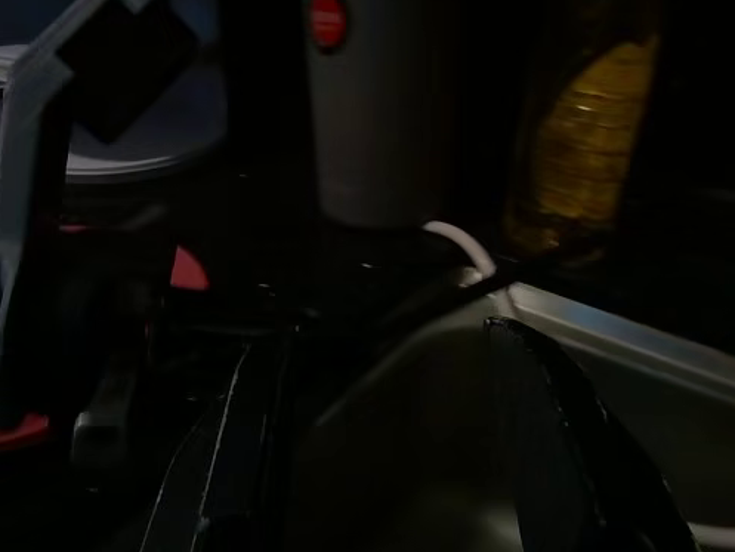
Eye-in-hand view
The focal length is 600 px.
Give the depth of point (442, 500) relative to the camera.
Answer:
48.1cm
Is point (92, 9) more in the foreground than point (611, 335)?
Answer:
Yes
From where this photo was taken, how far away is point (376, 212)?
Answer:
46.7cm
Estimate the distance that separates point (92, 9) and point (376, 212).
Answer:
32.1cm
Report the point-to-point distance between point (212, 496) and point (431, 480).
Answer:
43.1cm
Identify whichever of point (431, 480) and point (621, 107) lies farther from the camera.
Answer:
Point (431, 480)
